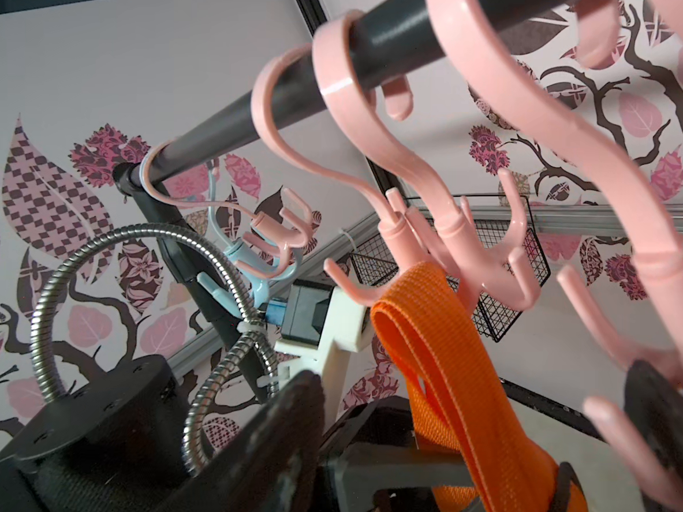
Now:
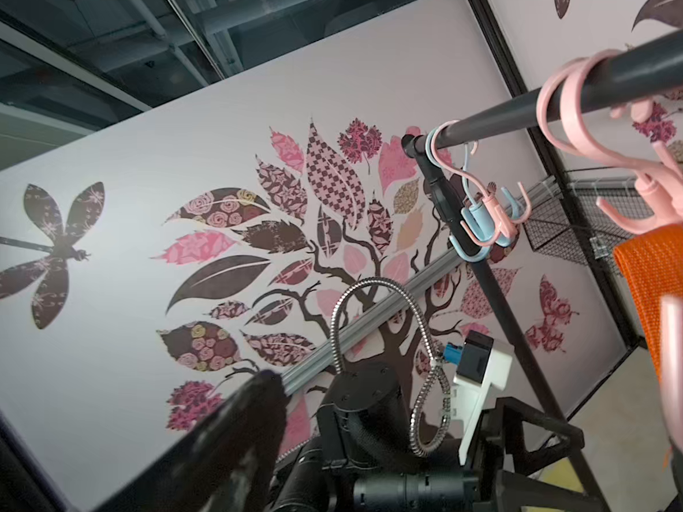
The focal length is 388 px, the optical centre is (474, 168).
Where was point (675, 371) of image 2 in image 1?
moved
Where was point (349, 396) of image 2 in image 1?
moved
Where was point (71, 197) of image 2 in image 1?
out of view
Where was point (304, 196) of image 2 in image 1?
out of view
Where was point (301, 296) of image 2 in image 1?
out of view
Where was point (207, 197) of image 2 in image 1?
out of view
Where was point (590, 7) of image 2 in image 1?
hidden
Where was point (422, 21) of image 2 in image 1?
[225, 8]
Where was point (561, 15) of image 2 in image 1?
hidden
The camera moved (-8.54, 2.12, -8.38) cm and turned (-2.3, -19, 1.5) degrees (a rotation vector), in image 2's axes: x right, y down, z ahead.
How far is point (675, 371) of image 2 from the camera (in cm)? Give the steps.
Match in image 1: it moved, so can't triangulate
Estimated depth ≈ 8.4 cm
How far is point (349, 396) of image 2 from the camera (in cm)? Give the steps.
Match in image 1: it moved, so can't triangulate
Estimated depth ≈ 33.4 cm
